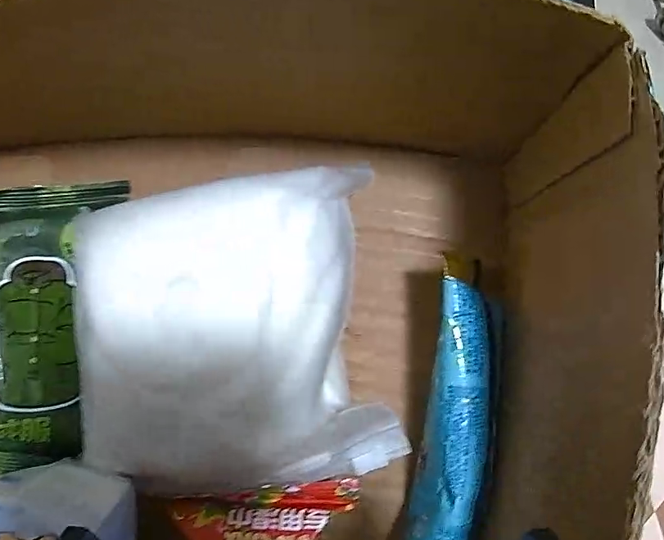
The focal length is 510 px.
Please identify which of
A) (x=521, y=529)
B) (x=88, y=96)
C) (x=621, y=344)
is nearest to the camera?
(x=621, y=344)

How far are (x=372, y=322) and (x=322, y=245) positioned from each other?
0.054 metres

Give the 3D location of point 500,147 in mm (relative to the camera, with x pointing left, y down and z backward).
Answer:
(-63, -48, -182)

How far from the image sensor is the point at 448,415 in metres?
0.158

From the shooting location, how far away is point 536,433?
5.62 inches

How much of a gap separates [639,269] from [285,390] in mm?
100

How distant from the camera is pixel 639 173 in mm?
106

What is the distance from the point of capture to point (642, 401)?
9.6 cm

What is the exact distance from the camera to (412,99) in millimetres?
163

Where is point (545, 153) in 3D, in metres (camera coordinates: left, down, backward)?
(-0.071, -0.042, -0.158)

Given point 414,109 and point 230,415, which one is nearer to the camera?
point 230,415

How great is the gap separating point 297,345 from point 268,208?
0.134 ft

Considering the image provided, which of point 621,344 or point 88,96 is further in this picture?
point 88,96

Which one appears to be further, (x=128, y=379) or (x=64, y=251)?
(x=64, y=251)

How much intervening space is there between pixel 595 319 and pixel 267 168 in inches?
5.23

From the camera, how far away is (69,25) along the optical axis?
124 mm

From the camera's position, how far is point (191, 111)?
0.180 metres

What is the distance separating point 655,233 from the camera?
9.9 centimetres

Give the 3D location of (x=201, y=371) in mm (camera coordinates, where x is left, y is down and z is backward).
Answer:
(37, 28, -138)

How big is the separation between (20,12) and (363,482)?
20.3 cm

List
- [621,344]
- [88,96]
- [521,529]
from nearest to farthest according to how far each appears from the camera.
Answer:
[621,344]
[521,529]
[88,96]

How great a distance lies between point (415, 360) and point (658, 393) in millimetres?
105

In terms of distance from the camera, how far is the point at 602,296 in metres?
0.119
